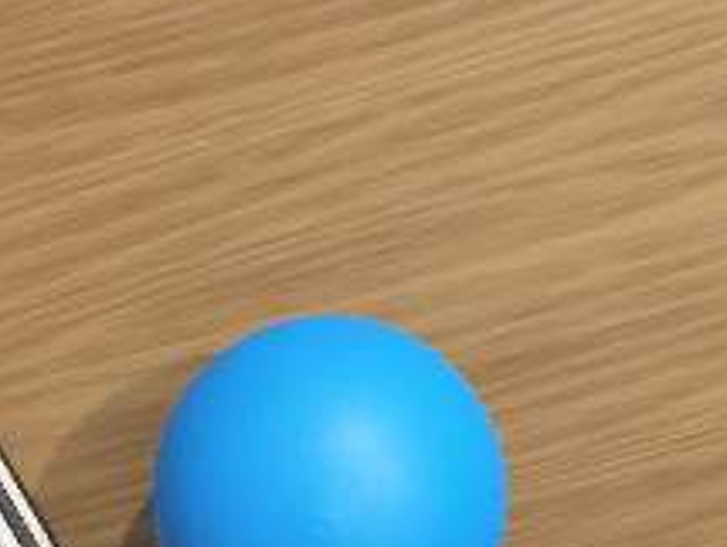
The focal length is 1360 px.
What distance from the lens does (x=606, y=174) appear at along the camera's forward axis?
0.811 feet

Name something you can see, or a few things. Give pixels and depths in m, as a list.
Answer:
- ball [327,494]: 0.192 m

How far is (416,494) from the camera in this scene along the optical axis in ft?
0.64

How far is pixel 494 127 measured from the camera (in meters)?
0.25

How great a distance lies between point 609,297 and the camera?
9.75 inches

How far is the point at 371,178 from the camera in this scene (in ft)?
0.81
